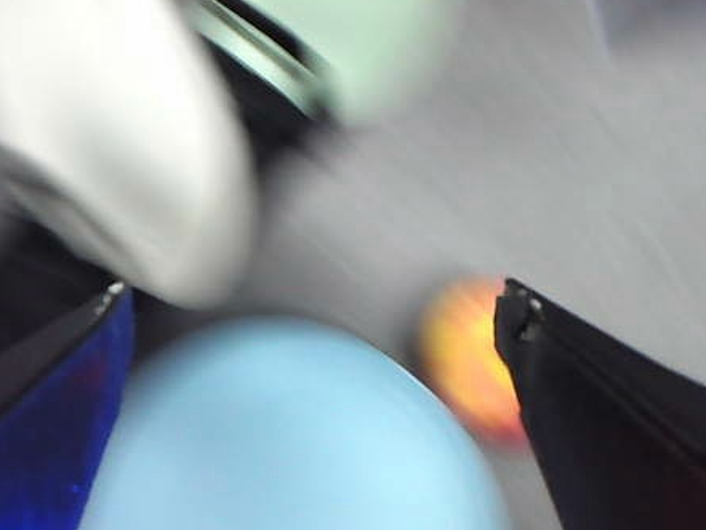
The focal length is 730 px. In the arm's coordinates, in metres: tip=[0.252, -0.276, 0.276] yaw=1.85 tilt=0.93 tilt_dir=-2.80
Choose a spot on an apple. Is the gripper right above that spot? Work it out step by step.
Apple: pixel (474, 351)
Going straight down, the gripper lands at: (366, 513)
Offset right in the picture ≈ 0.056 m
Offset up in the picture ≈ 0.063 m
Picture right, in the arm's axes = (cos(yaw), sin(yaw)) = (cos(1.85), sin(1.85)) = (-0.276, 0.961)
Picture up, in the arm's axes = (-sin(yaw), cos(yaw)) = (-0.961, -0.276)
Move = offset right * picture right + offset up * picture up = 0.056 * (-0.276, 0.961) + 0.063 * (-0.961, -0.276) = (-0.076, 0.036) m
Goal = tip + move = (0.252, -0.276) + (-0.076, 0.036) = (0.176, -0.240) m
Distance to move = sqrt((-0.076)^2 + 0.036^2) = 0.084 m
Lined up (within 0.02 m)? 0.084 >= 0.02, so no
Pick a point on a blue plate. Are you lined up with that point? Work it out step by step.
Blue plate: pixel (290, 445)
Going straight down, the gripper lands at: (366, 513)
Offset right in the picture ≈ -0.039 m
Offset up in the picture ≈ 0.032 m
Picture right, in the arm's axes = (cos(yaw), sin(yaw)) = (cos(1.85), sin(1.85)) = (-0.276, 0.961)
Picture up, in the arm's axes = (-sin(yaw), cos(yaw)) = (-0.961, -0.276)
Move = offset right * picture right + offset up * picture up = -0.039 * (-0.276, 0.961) + 0.032 * (-0.961, -0.276) = (-0.020, -0.046) m
Goal = tip + move = (0.252, -0.276) + (-0.020, -0.046) = (0.232, -0.322) m
Distance to move = sqrt((-0.020)^2 + (-0.046)^2) = 0.050 m
Lined up (within 0.02 m)? 0.050 >= 0.02, so no
